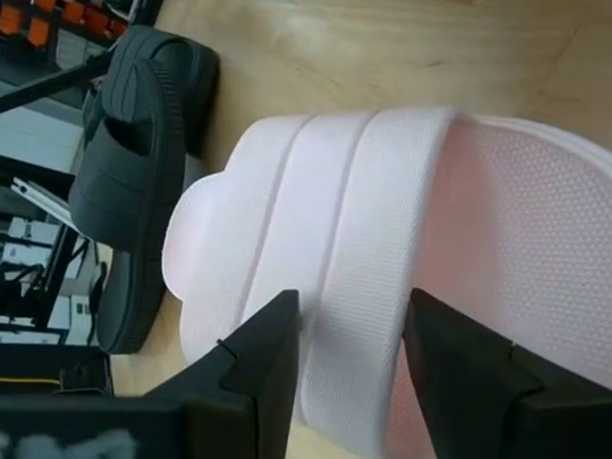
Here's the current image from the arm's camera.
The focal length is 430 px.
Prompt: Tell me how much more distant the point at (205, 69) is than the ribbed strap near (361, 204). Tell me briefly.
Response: Estimated 23.5 centimeters.

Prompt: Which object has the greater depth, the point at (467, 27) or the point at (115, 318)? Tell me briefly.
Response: It would be the point at (115, 318).

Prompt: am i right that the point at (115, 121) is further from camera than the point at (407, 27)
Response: Yes

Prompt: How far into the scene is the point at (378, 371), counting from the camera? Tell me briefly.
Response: Around 9.1 centimeters.

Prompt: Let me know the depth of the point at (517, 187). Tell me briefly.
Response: Depth: 10.2 centimeters.

